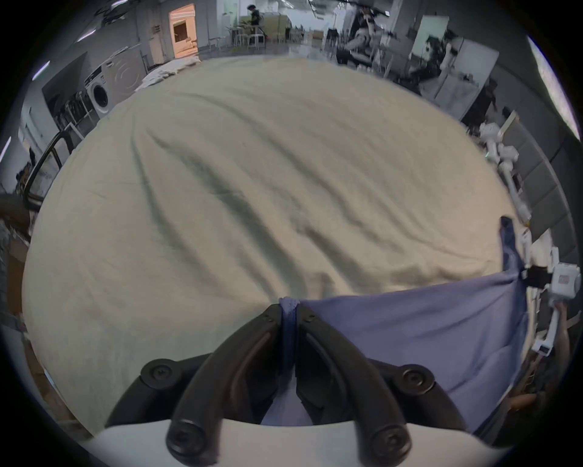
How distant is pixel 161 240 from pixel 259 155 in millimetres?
125

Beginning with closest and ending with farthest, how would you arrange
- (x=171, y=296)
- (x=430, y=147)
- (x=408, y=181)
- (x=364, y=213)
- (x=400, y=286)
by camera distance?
1. (x=171, y=296)
2. (x=400, y=286)
3. (x=364, y=213)
4. (x=408, y=181)
5. (x=430, y=147)

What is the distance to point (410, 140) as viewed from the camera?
230 mm

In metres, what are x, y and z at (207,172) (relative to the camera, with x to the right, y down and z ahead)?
(-0.082, -0.060, 0.149)

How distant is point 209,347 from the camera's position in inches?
3.77

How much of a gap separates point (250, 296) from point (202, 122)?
231mm

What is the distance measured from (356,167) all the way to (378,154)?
0.172ft

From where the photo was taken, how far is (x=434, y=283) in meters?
0.130

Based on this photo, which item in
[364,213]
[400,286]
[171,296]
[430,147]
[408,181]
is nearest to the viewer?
[171,296]

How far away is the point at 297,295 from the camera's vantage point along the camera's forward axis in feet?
0.382

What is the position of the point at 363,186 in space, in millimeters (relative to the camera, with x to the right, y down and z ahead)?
(73, -48, 162)

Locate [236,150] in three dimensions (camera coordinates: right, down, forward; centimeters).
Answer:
(-6.0, -8.9, 16.4)

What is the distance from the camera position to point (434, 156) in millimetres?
227

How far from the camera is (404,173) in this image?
0.602ft

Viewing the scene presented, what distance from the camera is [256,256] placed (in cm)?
12.4

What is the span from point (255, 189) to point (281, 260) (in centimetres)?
6.6

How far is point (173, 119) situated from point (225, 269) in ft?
0.873

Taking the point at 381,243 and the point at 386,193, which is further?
the point at 386,193

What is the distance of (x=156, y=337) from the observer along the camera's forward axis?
90 mm

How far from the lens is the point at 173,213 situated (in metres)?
0.130

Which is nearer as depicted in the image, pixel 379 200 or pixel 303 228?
pixel 303 228

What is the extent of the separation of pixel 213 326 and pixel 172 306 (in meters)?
0.037

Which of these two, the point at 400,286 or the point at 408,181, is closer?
the point at 400,286
